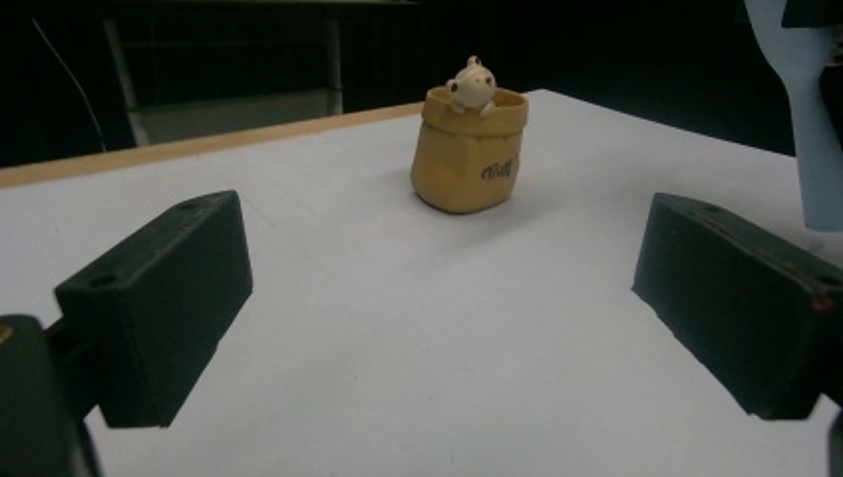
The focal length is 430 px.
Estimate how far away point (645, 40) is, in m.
1.211
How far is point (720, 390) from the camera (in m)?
0.195
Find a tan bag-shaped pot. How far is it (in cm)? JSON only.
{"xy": [468, 158], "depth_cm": 29.6}
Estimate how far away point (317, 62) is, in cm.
177.3
